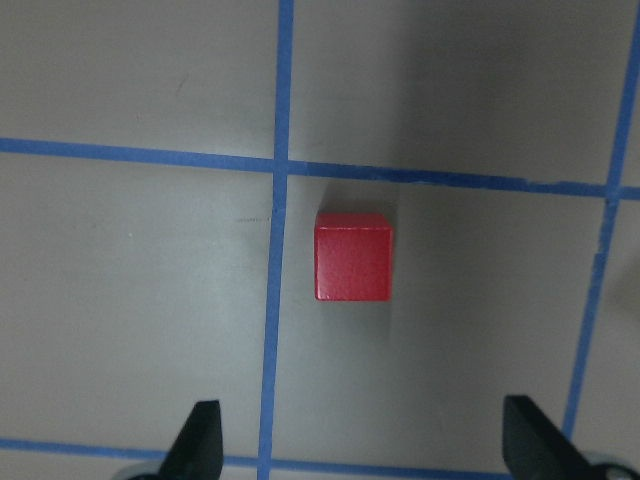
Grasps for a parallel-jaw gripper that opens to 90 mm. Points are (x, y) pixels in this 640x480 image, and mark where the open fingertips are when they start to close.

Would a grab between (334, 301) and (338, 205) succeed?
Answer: Yes

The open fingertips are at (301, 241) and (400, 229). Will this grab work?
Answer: Yes

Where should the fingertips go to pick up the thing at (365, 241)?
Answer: [[296, 254], [405, 254]]

